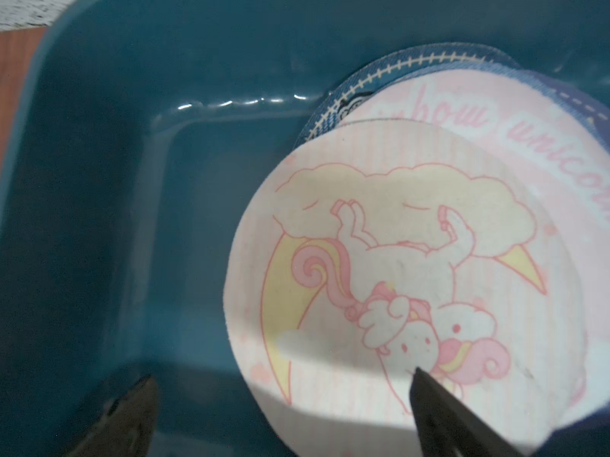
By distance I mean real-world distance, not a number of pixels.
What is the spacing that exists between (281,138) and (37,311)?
157mm

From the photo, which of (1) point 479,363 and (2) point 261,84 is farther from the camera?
(2) point 261,84

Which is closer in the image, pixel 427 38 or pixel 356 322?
pixel 356 322

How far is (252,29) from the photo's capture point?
0.444 ft

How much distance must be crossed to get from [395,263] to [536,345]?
0.221 ft

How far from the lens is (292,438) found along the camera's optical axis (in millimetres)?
121

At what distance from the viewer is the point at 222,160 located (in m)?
0.172

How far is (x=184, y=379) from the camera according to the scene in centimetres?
14.8

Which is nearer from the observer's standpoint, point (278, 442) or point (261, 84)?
point (278, 442)

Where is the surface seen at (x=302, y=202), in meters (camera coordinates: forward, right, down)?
(0.143, -0.002, -0.013)

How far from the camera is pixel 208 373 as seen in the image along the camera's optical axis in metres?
0.148

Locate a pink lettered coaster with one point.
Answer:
[579, 178]

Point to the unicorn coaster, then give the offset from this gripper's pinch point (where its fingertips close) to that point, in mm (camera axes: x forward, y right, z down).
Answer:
(401, 277), offset (37, 54, -30)

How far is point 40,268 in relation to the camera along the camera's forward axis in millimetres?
114

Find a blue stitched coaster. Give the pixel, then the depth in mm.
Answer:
(401, 63), 154 mm

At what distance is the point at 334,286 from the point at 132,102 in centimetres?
16.5

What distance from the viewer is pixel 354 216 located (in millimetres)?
140

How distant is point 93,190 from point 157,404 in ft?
0.395

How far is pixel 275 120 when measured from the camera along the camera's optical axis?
0.570ft

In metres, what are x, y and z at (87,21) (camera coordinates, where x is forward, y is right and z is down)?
(0.122, -0.109, -0.097)
